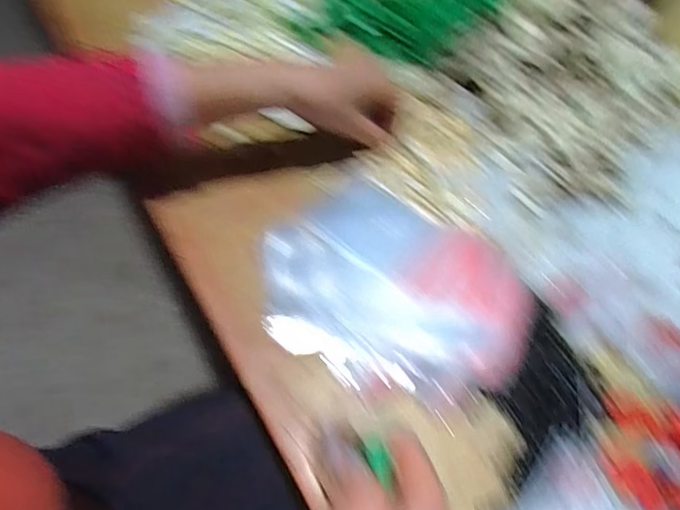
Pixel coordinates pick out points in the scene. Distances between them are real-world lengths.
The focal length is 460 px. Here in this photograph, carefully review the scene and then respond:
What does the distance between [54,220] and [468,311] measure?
111.6 centimetres

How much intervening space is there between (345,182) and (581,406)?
293 millimetres

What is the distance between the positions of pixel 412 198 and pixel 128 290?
3.157 ft

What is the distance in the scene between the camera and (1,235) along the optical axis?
115.3 centimetres

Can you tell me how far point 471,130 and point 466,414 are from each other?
300 millimetres

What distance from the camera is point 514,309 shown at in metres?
0.373

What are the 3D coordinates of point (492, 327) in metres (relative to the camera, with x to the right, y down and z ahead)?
(0.127, 0.060, 0.364)

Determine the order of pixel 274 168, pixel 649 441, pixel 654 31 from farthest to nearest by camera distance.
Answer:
pixel 654 31, pixel 274 168, pixel 649 441

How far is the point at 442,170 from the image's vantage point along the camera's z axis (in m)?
0.473

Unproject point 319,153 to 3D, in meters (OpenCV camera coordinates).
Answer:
(-0.017, -0.098, 0.470)

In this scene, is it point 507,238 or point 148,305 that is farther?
point 148,305

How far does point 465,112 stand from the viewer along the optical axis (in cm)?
50.2

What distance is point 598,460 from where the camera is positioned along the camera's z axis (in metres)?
0.312

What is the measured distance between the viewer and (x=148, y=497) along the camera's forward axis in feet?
1.294

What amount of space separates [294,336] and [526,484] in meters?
0.208

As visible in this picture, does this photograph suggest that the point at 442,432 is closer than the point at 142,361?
Yes

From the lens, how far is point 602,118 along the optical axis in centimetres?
48.8

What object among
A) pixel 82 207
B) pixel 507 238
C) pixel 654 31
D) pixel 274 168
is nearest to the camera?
pixel 507 238

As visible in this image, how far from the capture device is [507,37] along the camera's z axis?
1.708 ft

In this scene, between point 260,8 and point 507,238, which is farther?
point 260,8

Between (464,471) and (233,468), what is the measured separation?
8.01 inches

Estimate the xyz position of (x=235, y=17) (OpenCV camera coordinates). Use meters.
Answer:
(-0.113, -0.264, 0.566)

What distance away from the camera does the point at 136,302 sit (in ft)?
3.942
